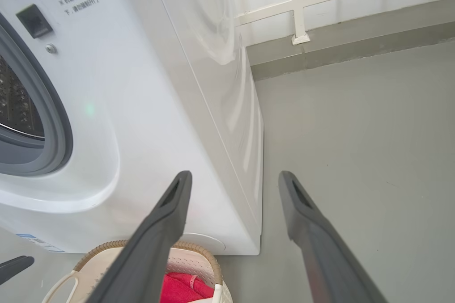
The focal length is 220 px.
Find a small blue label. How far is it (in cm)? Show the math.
Pixel: (38, 242)
Edge pixels: (21, 233), (60, 252)
Apparent size = √((60 - 21)² + (252 - 233)²) = 43 px
Actual size ≈ 11.9 cm
Depth = focal length · actual size / apparent size = 220 · 11.9 / 43 = 60.9 cm
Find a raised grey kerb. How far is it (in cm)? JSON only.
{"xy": [367, 39], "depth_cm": 87.1}
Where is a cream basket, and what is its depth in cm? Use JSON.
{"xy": [197, 248], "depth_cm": 36.5}
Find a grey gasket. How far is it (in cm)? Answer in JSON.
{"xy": [49, 115], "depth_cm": 25.4}
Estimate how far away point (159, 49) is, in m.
0.177
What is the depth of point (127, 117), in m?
0.220
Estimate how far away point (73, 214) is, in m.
0.403
